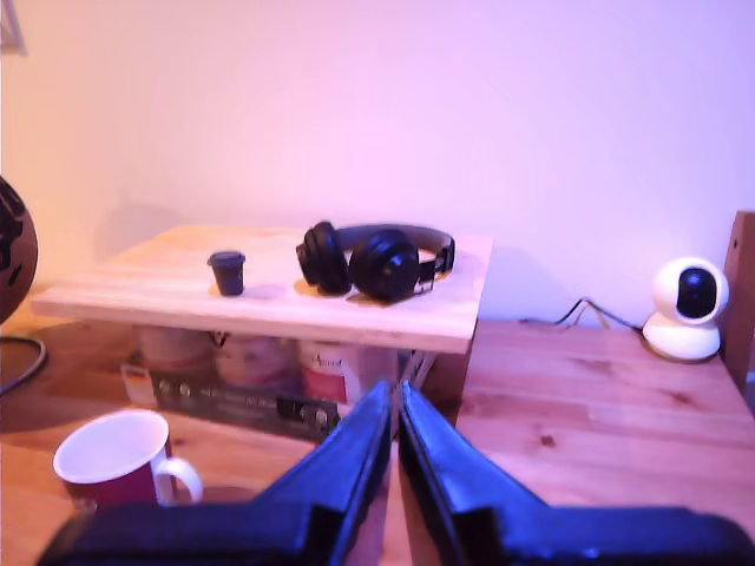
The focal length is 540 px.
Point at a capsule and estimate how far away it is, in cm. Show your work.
Position in the image: (228, 272)
Edges: (226, 250), (226, 296)
Apparent size = 296 − 250 = 46 px
Physical size ≈ 4.7 cm
Distance from the camera = focal length × physical size ÷ apparent size = 540 × 4.7 ÷ 46 = 55.2 cm
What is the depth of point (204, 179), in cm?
82.0
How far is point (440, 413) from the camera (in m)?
0.59
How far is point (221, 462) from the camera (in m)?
0.53
